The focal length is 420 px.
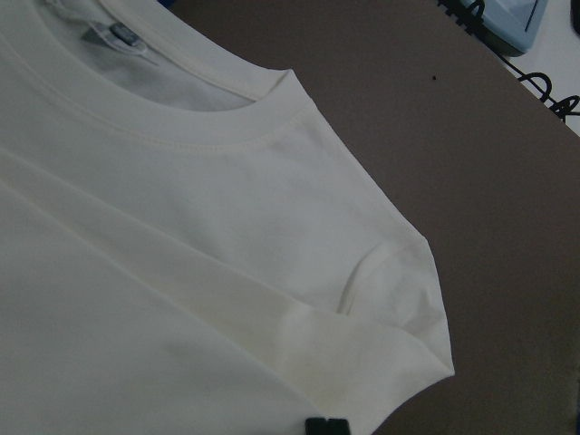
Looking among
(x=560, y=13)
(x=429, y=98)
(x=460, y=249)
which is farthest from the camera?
(x=560, y=13)

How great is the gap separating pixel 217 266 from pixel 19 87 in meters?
0.125

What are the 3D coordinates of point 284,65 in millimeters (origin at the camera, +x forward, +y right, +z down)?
(273, -5, -98)

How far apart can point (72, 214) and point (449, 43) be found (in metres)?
0.330

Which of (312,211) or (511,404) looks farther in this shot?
(511,404)

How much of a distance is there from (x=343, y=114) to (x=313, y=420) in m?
0.195

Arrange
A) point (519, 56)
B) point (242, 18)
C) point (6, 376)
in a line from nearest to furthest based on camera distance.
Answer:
point (6, 376)
point (242, 18)
point (519, 56)

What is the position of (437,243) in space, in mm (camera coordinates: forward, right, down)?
(292, 102, 19)

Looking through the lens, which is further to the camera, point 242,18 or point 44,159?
point 242,18

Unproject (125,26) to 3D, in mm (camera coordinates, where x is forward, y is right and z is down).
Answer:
(227, -90, -103)

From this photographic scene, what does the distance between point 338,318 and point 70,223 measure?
0.138 metres

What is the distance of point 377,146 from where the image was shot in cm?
29.1

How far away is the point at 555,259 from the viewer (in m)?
0.347

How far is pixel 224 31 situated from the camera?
0.259 meters

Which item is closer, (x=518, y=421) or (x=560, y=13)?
(x=518, y=421)

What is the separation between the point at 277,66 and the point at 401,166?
109 millimetres

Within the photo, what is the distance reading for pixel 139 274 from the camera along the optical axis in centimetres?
19.6

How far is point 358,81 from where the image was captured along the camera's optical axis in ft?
0.985

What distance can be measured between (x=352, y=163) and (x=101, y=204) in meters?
0.154

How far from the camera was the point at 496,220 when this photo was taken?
326 mm

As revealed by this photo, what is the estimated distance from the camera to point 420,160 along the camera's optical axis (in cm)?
30.6

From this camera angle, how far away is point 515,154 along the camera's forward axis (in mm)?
362

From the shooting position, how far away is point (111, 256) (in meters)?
0.193
